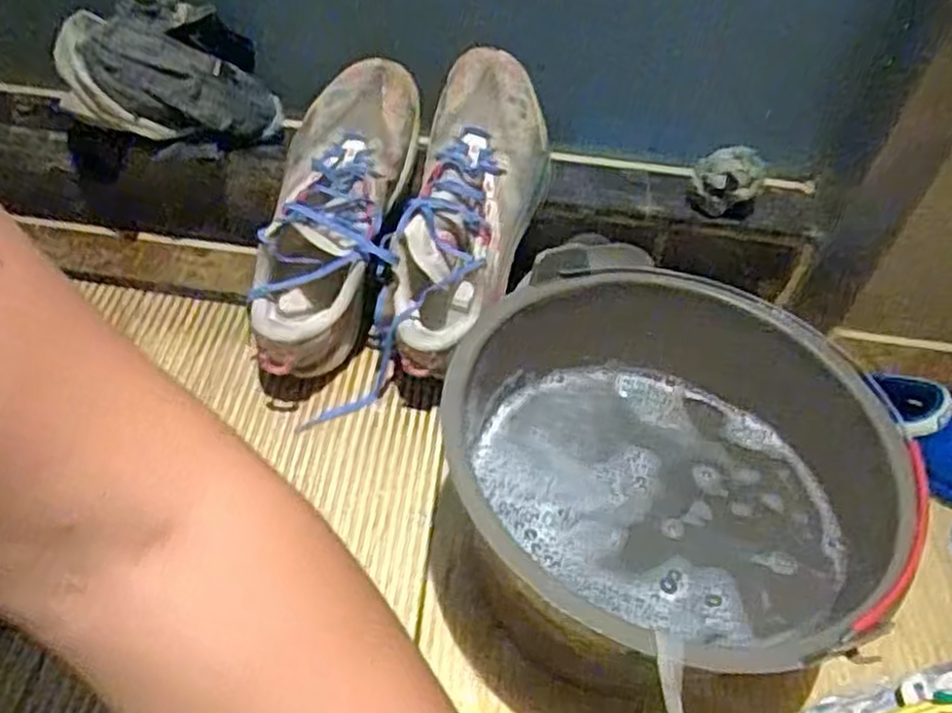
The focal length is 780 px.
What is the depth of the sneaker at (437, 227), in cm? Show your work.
Opposite edges: (498, 47), (347, 415)
Real size across the view: about 33.3 cm
Size in pixels = sqrt((498 - 347)^2 + (415 - 47)^2) = 398 px
Depth = focal length * real size / size in pixels = 780 * 33.3 / 398 = 65.3 cm
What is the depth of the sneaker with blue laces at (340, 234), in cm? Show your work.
Opposite edges: (383, 58), (279, 377)
Real size across the view: about 28.3 cm
Size in pixels = sqrt((383 - 279)^2 + (377 - 58)^2) = 336 px
Depth = focal length * real size / size in pixels = 780 * 28.3 / 336 = 65.7 cm
